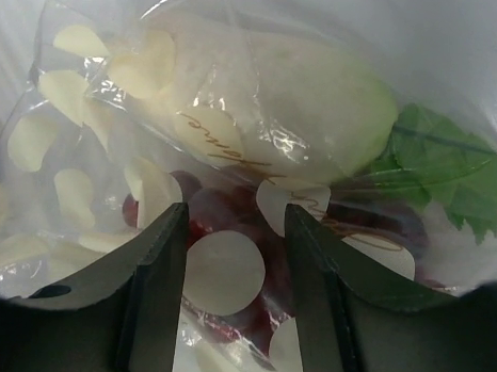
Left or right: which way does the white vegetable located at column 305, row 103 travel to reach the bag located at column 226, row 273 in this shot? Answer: left
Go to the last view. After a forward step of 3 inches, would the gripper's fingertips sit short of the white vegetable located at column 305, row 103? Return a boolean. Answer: false
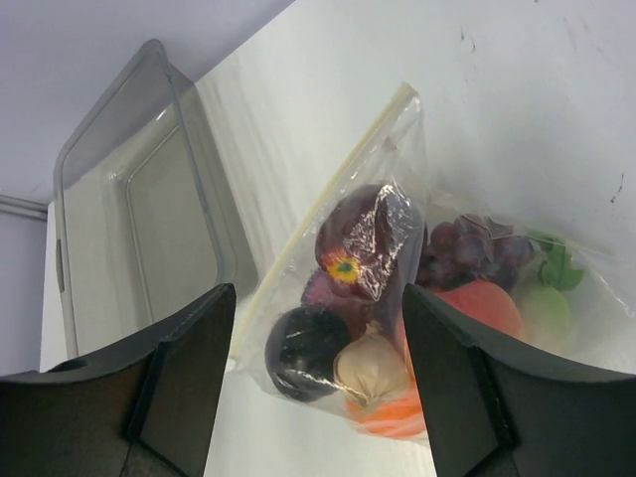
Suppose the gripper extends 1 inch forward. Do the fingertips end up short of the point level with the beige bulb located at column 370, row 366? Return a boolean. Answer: false
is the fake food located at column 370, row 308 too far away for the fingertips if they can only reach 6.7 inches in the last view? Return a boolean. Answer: false
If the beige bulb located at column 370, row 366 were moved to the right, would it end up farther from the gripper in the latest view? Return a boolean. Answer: true
